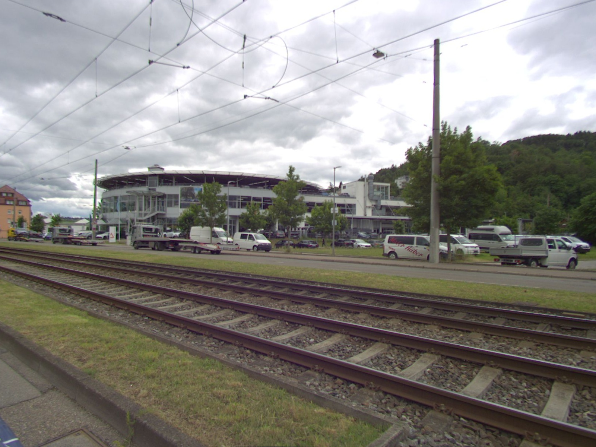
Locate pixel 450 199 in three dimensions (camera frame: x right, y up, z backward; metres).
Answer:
(8.44, 1.32, -21.18)

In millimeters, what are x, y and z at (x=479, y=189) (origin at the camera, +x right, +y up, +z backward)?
(10340, 1904, -21999)

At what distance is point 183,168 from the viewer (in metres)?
68.6

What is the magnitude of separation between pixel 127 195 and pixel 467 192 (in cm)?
6552

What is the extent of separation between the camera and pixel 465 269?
15.6 meters

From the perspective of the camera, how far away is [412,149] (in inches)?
934

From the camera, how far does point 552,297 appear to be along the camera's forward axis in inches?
303

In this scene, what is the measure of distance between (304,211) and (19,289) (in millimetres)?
25918

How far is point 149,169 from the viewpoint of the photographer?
6754 cm

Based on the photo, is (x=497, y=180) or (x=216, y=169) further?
(x=216, y=169)

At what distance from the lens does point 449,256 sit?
2184cm

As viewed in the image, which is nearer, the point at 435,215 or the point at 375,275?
the point at 375,275

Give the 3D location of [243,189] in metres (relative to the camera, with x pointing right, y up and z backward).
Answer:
(-10.52, 6.44, -70.91)

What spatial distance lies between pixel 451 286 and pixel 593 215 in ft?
256

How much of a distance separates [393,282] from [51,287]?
8.63 meters

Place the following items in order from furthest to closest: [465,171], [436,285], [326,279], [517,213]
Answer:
[517,213] > [465,171] > [326,279] > [436,285]

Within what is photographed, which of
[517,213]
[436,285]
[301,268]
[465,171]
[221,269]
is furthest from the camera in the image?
[517,213]

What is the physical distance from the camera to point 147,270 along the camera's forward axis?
41.4 feet

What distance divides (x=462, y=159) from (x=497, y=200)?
2980 mm

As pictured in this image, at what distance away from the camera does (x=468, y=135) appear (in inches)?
855

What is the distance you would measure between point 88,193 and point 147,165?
48.7 feet

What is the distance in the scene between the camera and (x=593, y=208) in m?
69.7

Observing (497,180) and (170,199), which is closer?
(497,180)
